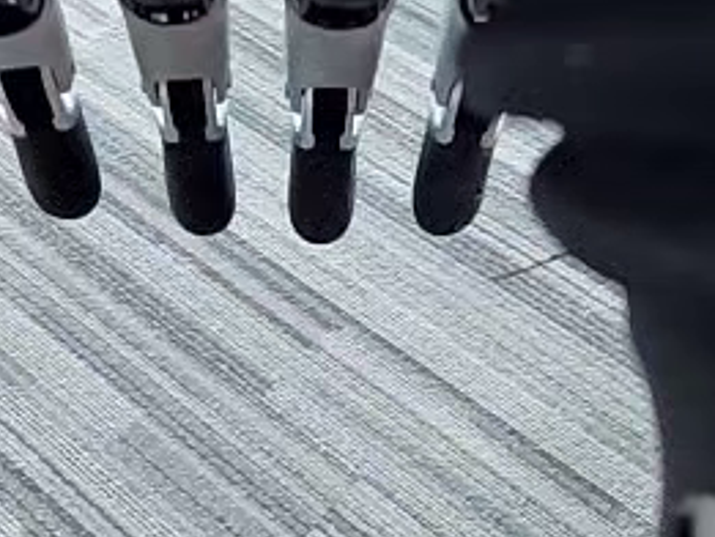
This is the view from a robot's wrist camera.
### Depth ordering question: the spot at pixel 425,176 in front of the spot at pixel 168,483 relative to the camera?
Yep.

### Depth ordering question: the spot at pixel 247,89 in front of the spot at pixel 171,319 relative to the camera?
Nope.

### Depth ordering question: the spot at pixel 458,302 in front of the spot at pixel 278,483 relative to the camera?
Nope.

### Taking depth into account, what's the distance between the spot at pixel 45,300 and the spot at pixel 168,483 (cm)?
It's about 18.3 cm.

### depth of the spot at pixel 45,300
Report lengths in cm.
Close to 62.5 cm.

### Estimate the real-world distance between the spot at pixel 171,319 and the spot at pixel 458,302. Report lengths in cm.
They're about 22.5 cm apart.

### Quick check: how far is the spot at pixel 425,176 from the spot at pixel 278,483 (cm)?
It's about 42.5 cm.

